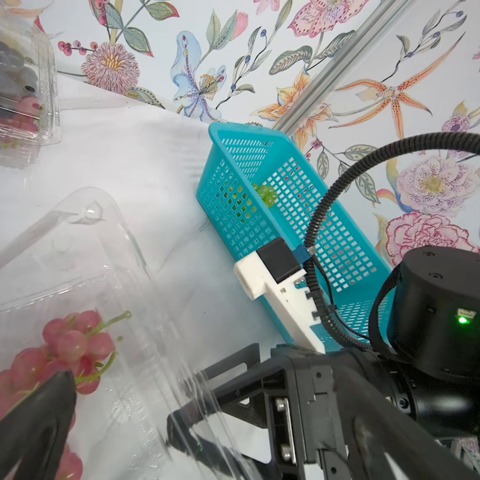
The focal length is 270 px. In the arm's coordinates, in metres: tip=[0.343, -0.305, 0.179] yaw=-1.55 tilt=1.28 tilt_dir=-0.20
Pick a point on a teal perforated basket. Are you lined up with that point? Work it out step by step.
Teal perforated basket: pixel (254, 154)
Spot straight below the gripper: (77, 443)
Gap right in the image ≈ 0.168 m
Gap up in the image ≈ 0.405 m
Image right, in the arm's axes = (cos(yaw), sin(yaw)) = (cos(-1.55), sin(-1.55)) = (0.021, -1.000)
Image up, in the arm's axes = (-sin(yaw), cos(yaw)) = (1.000, 0.021)
Move = gap right × image right + gap up × image up = 0.168 × (0.021, -1.000) + 0.405 × (1.000, 0.021) = (0.409, -0.159) m
Target = tip + move = (0.343, -0.305) + (0.409, -0.159) = (0.752, -0.464) m
Length of the move = √(0.409² + (-0.159)²) = 0.439 m
Lined up (within 0.02 m)? 0.439 ≥ 0.02, so no
